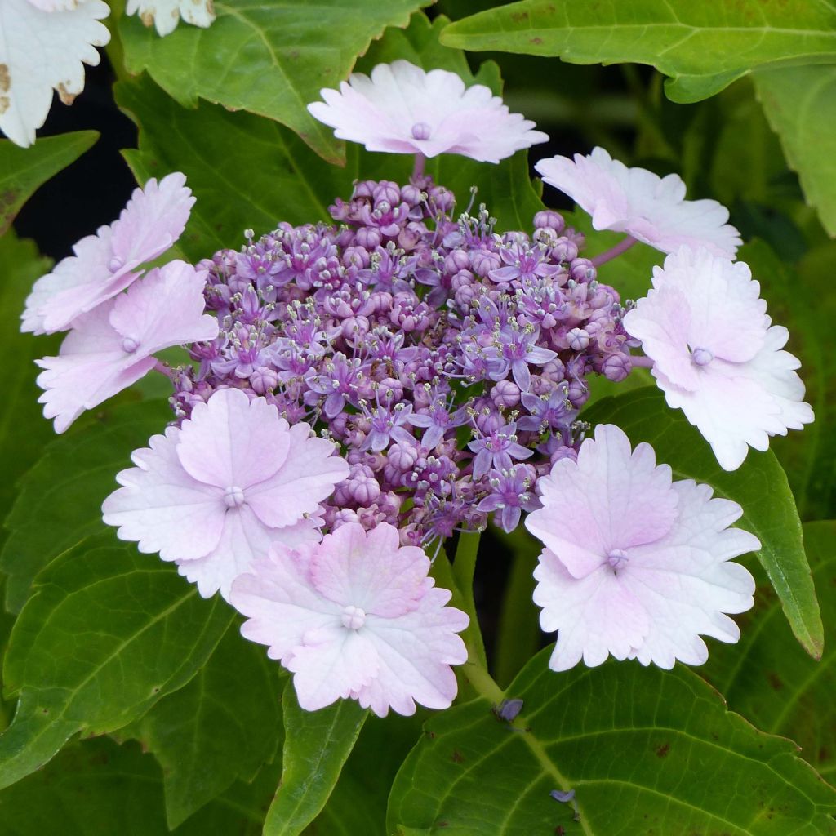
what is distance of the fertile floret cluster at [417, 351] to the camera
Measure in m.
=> The distance between the lens and the fertile floret cluster at [417, 351] is 0.25 meters.
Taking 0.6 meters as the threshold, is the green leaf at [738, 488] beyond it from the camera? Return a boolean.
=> false
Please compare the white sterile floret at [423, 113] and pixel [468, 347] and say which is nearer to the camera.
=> Of the white sterile floret at [423, 113] and pixel [468, 347], the camera is closer to pixel [468, 347].
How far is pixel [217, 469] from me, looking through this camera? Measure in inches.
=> Measured from the camera, pixel [217, 469] is 9 inches away.
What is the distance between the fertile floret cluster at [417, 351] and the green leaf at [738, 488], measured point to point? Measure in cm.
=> Between the fertile floret cluster at [417, 351] and the green leaf at [738, 488], the distance is 5 centimeters.
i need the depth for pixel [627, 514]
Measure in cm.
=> In this image, the depth of pixel [627, 514] is roughly 23 centimeters.
